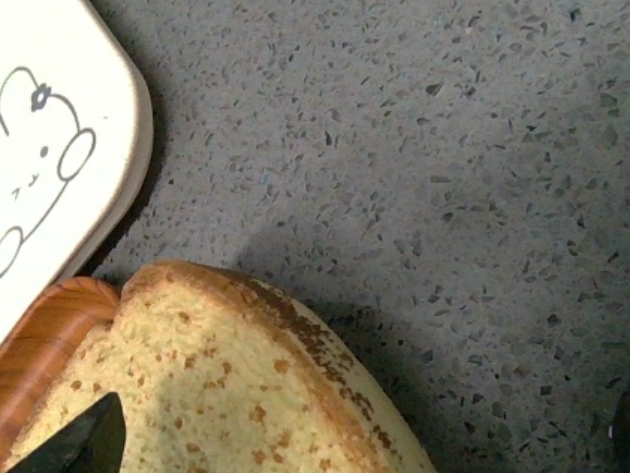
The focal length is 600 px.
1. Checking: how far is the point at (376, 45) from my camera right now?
0.146 m.
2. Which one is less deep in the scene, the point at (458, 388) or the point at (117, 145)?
The point at (458, 388).
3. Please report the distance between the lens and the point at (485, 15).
0.132 m.
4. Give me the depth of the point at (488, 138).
0.125 m.
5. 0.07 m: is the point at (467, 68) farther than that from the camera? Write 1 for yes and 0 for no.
1
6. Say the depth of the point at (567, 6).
0.122 m.
